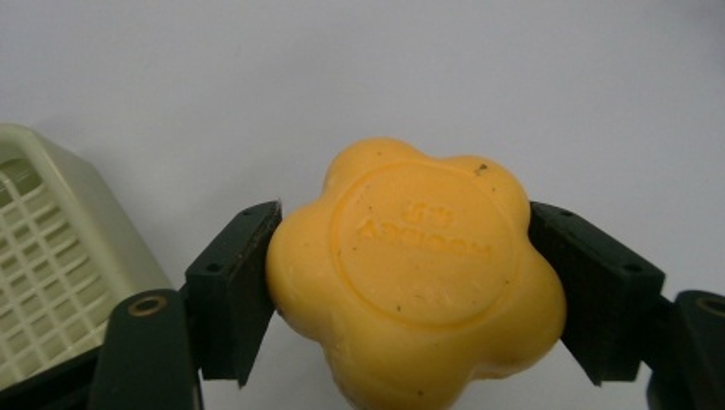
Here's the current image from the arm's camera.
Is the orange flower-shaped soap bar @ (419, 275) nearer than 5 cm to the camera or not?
no
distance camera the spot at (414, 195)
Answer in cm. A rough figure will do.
8 cm.
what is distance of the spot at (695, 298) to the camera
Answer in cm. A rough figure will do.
The spot at (695, 298) sits about 6 cm away.
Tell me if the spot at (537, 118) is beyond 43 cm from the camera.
no
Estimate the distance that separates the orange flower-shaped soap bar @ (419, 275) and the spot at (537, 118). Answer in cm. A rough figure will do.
My estimate is 16 cm.
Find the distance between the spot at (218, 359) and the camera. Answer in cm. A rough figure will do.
Close to 7 cm.
